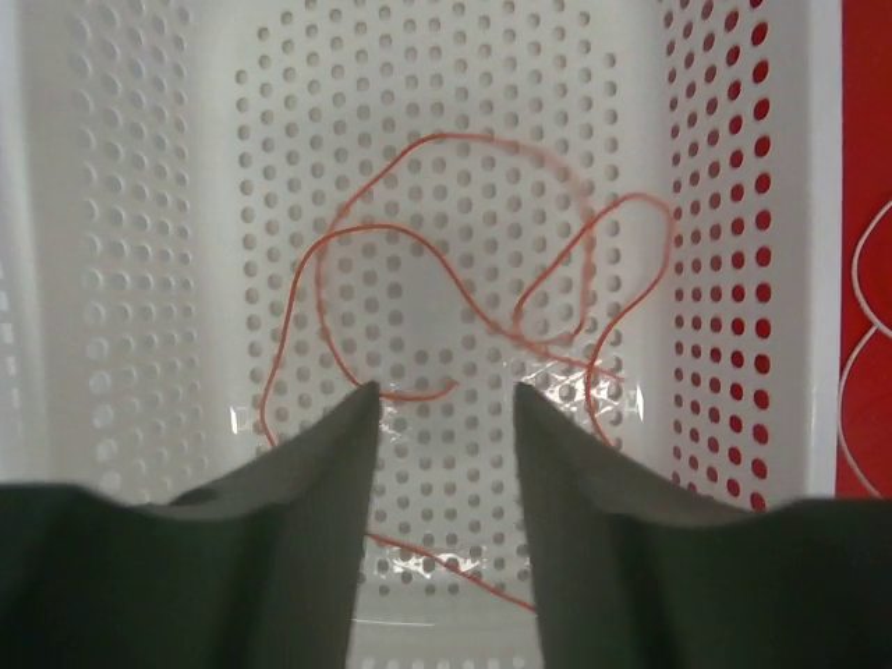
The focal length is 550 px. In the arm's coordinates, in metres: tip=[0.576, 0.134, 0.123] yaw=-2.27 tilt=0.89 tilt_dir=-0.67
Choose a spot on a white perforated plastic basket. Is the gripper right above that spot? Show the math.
White perforated plastic basket: at (187, 140)
Where the gripper would land: (451, 383)
Offset right in the image: about -0.110 m
Offset up in the image: about 0.102 m
Image right, in the arm's axes = (cos(yaw), sin(yaw)) = (cos(-2.27), sin(-2.27)) = (-0.644, -0.765)
Image up, in the arm's axes = (-sin(yaw), cos(yaw)) = (0.765, -0.644)
Move = offset right * image right + offset up * image up = -0.110 * (-0.644, -0.765) + 0.102 * (0.765, -0.644) = (0.149, 0.018) m
New position = tip + move = (0.576, 0.134) + (0.149, 0.018) = (0.725, 0.152) m
Distance to move = sqrt(0.149^2 + 0.018^2) = 0.150 m
Lined up (within 0.02 m)? 0.150 >= 0.02, so no
